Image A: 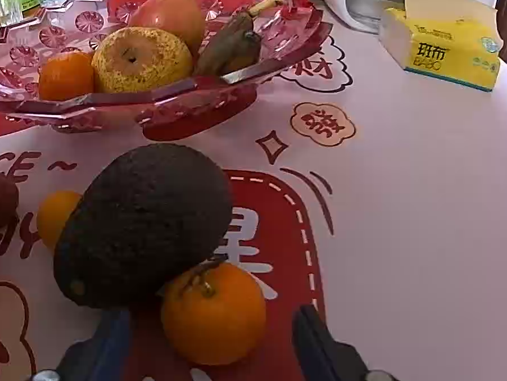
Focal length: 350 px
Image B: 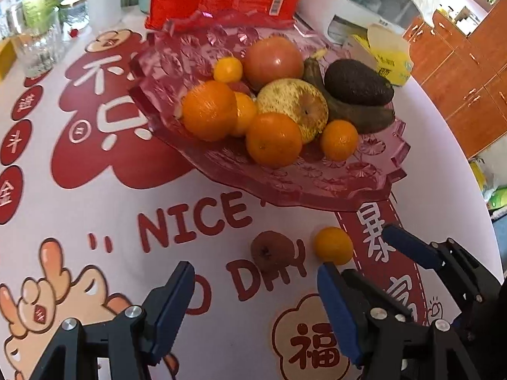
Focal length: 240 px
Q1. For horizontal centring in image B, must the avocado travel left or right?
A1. Left.

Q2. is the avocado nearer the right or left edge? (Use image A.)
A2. Left.

